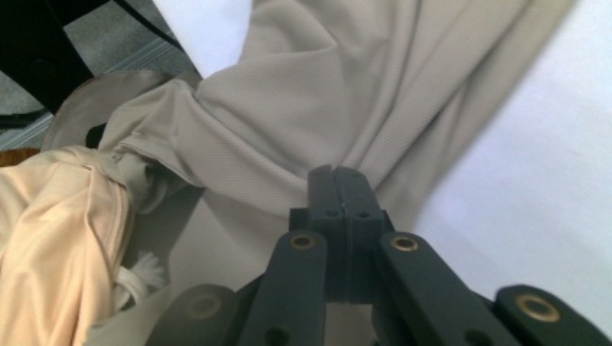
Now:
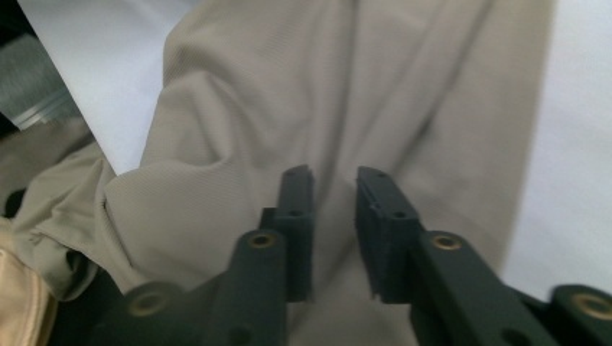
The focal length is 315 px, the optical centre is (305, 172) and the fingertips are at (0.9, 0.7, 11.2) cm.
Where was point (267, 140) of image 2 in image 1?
[352, 51]
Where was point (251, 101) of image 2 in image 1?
[339, 17]
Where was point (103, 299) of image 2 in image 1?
[174, 211]
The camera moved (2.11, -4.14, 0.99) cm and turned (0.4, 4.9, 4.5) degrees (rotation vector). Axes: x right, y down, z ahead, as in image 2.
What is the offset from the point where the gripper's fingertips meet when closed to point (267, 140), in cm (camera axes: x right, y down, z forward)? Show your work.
Same point in image 1: (352, 51)
Lens distortion: small
Without the rotation = (352, 51) rotated by (-0.4, -4.9, -4.5) degrees = (315, 52)
Shift in y = 52 - 140 = -88 px
Pixels from centre = 52 - 172 = -120 px
Depth = (focal length × move down - pixels from centre × move ahead) / shift = (315 × (-4.14) - (-120) × 0.99) / (-88) = (-1304.1 - (-118.8)) / (-88) = -1185.3 / (-88) = 13.5 cm
Right of the camera = (x - centre x) × depth / focal length = (267 - 305) × 13.5 / 315 = -1.6 cm
Down from the camera = (y - centre y) × depth / focal length = (140 - 172) × 13.5 / 315 = -1.4 cm
Offset = (right, down, depth) - fingertips = (-1.6, -1.4, 13.5) - (0.9, 0.7, 11.2) = (-2.5, -2.1, 2.3) cm
Between the fingers? no
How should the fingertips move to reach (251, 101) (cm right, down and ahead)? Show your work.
Same point in image 1: (339, 17)
Lens distortion: small
Without the rotation = (339, 17) rotated by (-0.4, -4.9, -4.5) degrees = (300, 19)
Shift in y = 19 - 101 = -82 px
Pixels from centre = 19 - 172 = -153 px
Depth = (focal length × move down - pixels from centre × move ahead) / shift = (315 × (-4.14) - (-153) × 0.99) / (-82) = (-1304.1 - (-151.47)) / (-82) = -1152.63 / (-82) = 14.1 cm
Right of the camera = (x - centre x) × depth / focal length = (251 - 305) × 14.1 / 315 = -2.4 cm
Down from the camera = (y - centre y) × depth / focal length = (101 - 172) × 14.1 / 315 = -3.2 cm
Offset = (right, down, depth) - fingertips = (-2.4, -3.2, 14.1) - (0.9, 0.7, 11.2) = (-3.3, -3.9, 2.9) cm
Between the fingers? no
